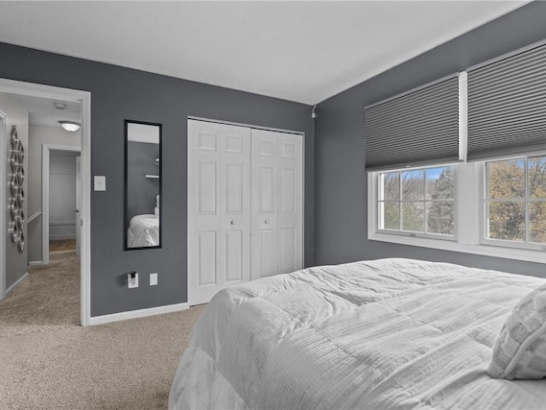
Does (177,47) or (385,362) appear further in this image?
(177,47)

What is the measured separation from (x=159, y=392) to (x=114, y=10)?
2.53 m

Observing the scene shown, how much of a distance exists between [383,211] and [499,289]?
2000 mm

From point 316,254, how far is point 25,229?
4211 millimetres

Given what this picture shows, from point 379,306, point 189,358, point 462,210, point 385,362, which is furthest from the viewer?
point 462,210

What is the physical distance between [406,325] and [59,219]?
9.40 metres

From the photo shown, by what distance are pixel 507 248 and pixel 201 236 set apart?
272cm

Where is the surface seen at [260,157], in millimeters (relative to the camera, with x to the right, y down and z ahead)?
(-156, -577, 3796)

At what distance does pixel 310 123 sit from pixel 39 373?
3692mm

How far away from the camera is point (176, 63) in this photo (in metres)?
2.96

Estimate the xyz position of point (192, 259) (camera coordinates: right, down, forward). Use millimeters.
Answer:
(-882, 597, 3352)

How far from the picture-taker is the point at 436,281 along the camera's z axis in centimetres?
150

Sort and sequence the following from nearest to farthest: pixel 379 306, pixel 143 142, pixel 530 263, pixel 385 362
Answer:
pixel 385 362 < pixel 379 306 < pixel 530 263 < pixel 143 142

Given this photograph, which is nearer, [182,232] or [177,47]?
[177,47]

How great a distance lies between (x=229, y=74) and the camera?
126 inches

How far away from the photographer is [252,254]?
12.3ft

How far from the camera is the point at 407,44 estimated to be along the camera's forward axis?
8.70 feet

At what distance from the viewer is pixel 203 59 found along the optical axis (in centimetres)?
286

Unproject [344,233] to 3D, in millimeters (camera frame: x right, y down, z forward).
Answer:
(833, 339, 3664)

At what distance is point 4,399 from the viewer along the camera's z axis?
1.71 metres

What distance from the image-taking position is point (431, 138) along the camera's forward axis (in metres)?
2.69

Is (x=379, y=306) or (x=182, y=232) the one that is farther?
(x=182, y=232)

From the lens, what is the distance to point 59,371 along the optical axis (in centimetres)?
201
